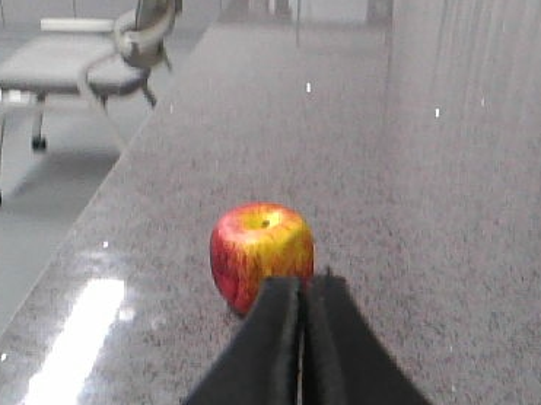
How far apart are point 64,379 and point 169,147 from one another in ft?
1.153

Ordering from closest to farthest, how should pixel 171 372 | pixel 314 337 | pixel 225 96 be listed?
1. pixel 314 337
2. pixel 171 372
3. pixel 225 96

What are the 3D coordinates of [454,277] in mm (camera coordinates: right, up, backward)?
(137, -56, -541)

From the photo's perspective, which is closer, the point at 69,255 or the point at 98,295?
the point at 98,295

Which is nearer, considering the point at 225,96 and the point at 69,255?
the point at 69,255

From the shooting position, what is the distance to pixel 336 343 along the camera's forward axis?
0.098 m

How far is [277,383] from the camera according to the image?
89 millimetres

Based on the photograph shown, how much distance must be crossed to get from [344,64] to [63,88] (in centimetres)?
142.5

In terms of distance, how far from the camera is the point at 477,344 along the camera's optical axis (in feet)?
1.551

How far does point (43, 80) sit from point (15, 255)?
540mm

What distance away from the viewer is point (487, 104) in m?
0.876

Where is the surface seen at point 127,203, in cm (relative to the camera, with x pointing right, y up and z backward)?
(-12.5, 0.0, -64.2)

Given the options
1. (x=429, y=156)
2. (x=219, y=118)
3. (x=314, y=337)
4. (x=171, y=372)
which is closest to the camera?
(x=314, y=337)

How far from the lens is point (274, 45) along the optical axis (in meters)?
1.104

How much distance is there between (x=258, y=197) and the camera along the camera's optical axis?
65.2cm

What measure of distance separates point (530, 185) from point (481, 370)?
0.284 meters

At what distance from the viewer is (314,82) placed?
94.9 centimetres

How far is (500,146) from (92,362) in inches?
19.35

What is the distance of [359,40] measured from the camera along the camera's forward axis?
1.142m

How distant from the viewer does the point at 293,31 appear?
1185mm

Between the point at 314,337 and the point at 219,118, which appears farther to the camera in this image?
the point at 219,118

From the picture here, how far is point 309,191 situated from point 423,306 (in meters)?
0.192

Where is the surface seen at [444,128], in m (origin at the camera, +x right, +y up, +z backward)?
(0.196, 0.083, -0.806)
